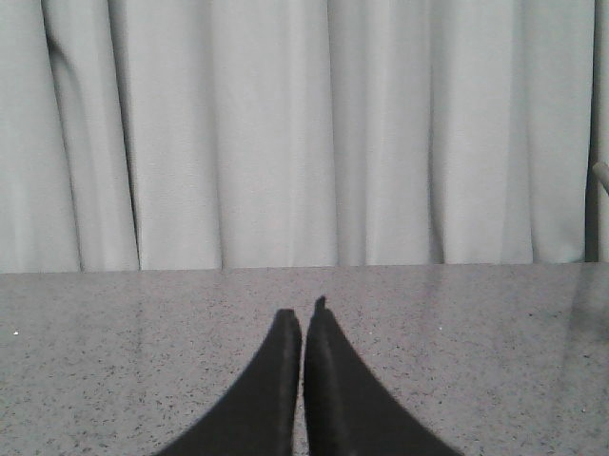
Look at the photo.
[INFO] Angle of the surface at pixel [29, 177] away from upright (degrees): 4
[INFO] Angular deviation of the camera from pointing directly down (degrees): 76
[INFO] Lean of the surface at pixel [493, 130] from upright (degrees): 3
